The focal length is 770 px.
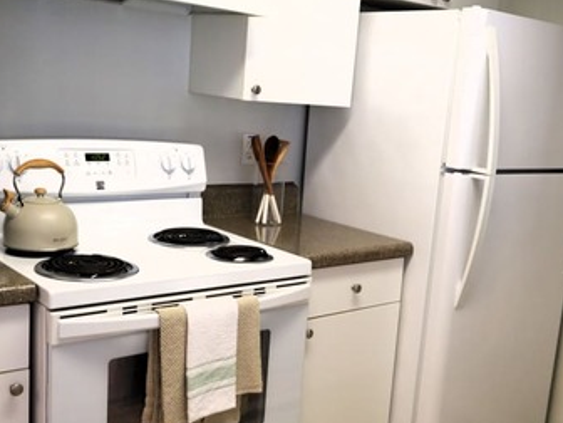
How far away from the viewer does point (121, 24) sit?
2.50m

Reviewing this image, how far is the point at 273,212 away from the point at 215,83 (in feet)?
1.62

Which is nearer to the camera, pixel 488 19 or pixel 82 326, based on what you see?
pixel 82 326

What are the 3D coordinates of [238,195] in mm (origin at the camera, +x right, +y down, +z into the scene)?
(-156, -57, 2870)

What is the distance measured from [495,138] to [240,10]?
0.88 meters

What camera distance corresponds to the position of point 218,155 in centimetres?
281

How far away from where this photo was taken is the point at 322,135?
2.92 meters

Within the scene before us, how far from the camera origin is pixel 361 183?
277 centimetres

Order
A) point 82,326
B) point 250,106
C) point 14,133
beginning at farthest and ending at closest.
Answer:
point 250,106, point 14,133, point 82,326

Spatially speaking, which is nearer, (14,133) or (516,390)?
(14,133)

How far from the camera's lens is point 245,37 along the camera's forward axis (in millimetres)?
2403

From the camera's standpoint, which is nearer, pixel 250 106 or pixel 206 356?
pixel 206 356

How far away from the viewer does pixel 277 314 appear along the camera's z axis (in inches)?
84.9

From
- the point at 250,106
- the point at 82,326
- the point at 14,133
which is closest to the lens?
the point at 82,326

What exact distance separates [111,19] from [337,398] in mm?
1420

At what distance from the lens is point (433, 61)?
2492 millimetres

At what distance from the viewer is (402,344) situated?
8.76 feet

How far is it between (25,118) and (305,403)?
123 cm

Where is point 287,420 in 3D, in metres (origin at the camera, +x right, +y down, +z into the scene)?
(0.02, 0.62, 2.27)

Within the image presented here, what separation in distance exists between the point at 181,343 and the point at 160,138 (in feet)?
3.22

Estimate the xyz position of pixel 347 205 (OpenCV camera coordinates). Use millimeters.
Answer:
(245, -21, 2830)

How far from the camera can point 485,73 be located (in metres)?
2.40

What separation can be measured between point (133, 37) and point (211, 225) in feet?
2.18
